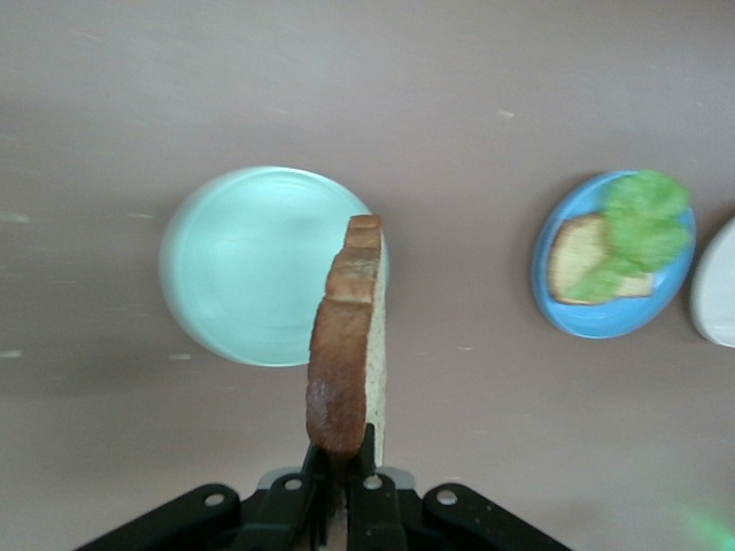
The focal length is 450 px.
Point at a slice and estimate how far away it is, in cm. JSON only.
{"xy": [346, 389], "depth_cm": 13.7}
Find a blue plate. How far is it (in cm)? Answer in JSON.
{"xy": [609, 320], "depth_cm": 53.6}
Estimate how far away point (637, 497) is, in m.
0.668
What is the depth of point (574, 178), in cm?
48.7
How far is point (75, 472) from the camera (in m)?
0.477
